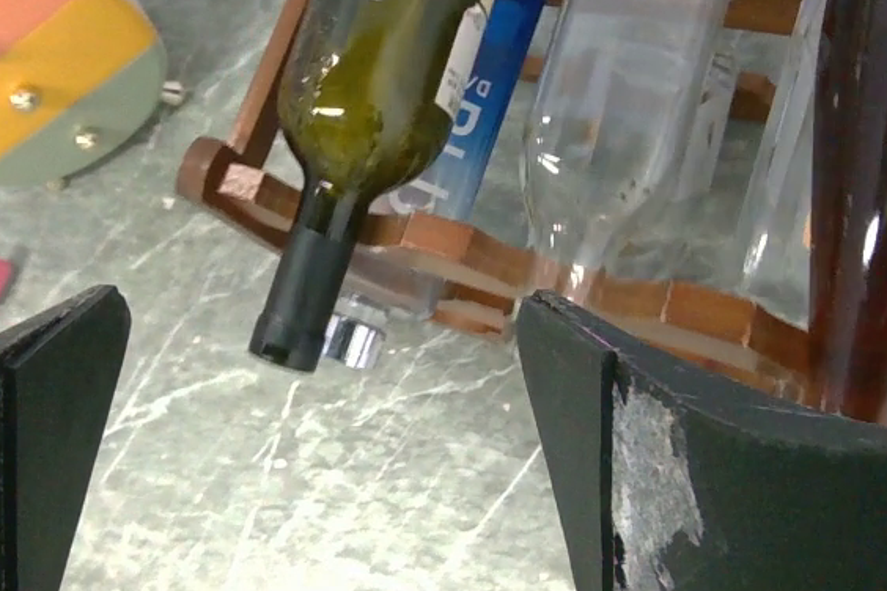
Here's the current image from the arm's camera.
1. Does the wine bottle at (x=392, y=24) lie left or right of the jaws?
Right, that's it.
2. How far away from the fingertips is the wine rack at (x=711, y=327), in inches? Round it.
Approximately 6 inches.
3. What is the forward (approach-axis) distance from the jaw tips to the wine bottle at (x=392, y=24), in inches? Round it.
Looks like 6 inches.
